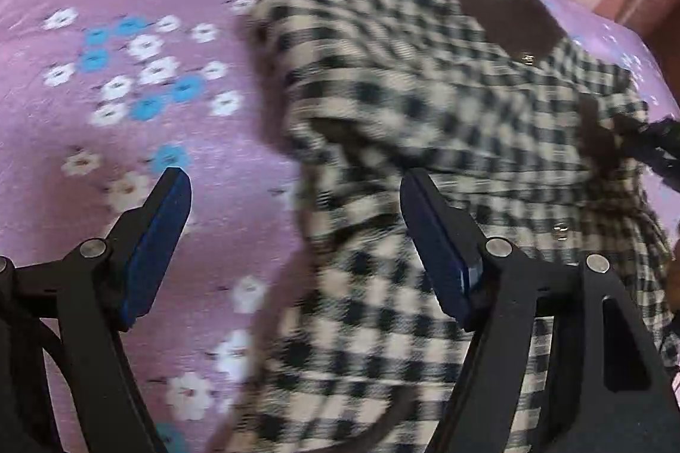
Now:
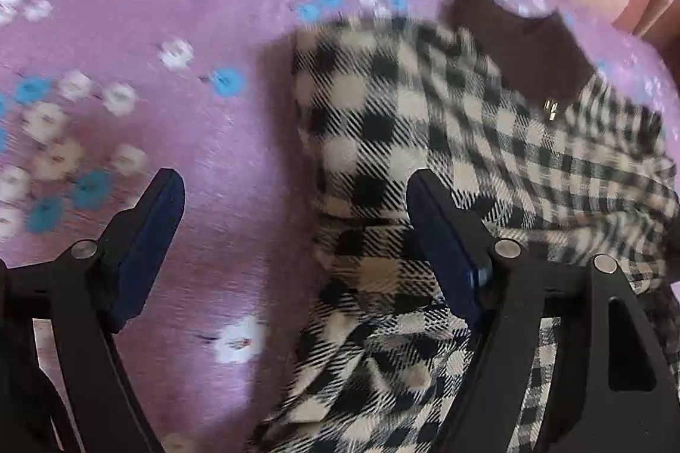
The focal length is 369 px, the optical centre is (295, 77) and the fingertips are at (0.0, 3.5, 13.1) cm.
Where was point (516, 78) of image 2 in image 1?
[496, 35]
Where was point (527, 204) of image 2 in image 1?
[507, 138]
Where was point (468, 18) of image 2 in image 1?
out of view
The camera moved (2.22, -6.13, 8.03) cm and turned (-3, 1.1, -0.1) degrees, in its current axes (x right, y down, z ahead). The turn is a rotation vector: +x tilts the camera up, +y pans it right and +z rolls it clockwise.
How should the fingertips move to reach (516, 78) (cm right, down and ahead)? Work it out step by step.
Match in image 1: (496, 35)
Lens distortion: too large to triangulate
Depth by eye ~ 26.4 cm
Right of the camera ~ 18.2 cm
Down from the camera ~ 0.1 cm
Offset = (right, down, depth) - fingertips = (18.2, 0.1, 26.4) - (0.0, 3.5, 13.1) = (18.2, -3.4, 13.3) cm
Is that point where the fingertips would close? no
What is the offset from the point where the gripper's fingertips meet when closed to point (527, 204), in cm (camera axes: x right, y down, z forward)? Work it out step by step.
Match in image 1: (507, 138)
Lens distortion: too large to triangulate
Depth by eye ~ 20.5 cm
Right of the camera ~ 15.9 cm
Down from the camera ~ 8.7 cm
Offset = (right, down, depth) - fingertips = (15.9, 8.7, 20.5) - (0.0, 3.5, 13.1) = (15.9, 5.2, 7.4) cm
Is that point where the fingertips would close? no
